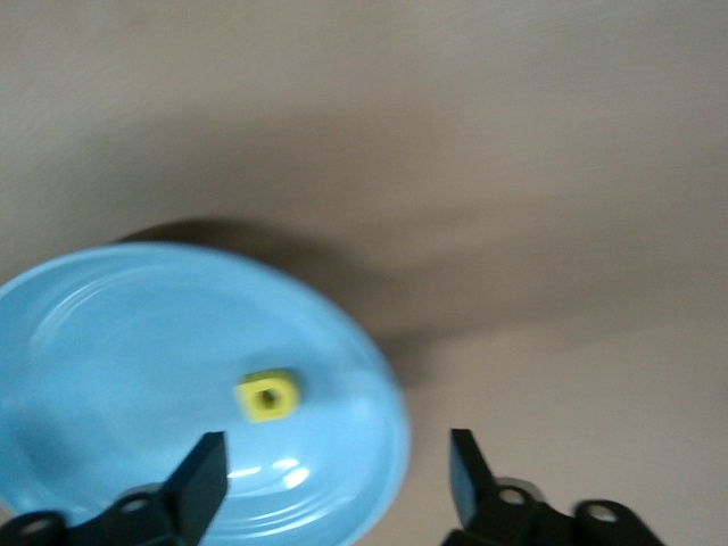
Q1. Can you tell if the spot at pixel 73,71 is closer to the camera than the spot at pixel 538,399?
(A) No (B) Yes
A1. (B) Yes

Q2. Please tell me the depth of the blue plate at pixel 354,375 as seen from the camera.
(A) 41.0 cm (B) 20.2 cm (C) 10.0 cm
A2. (B) 20.2 cm

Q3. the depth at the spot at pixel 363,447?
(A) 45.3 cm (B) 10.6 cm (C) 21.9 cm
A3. (C) 21.9 cm

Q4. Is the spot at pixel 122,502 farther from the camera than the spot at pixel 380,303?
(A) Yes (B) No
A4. (B) No

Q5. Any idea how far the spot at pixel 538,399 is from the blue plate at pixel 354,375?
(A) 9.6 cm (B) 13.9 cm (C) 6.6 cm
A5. (A) 9.6 cm

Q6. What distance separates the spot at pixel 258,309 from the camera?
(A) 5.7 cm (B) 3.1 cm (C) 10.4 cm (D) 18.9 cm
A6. (D) 18.9 cm

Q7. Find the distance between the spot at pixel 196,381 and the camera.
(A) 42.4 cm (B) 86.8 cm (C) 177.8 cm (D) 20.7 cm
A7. (D) 20.7 cm

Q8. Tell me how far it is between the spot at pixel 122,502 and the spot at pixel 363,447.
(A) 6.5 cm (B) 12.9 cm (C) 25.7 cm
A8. (B) 12.9 cm

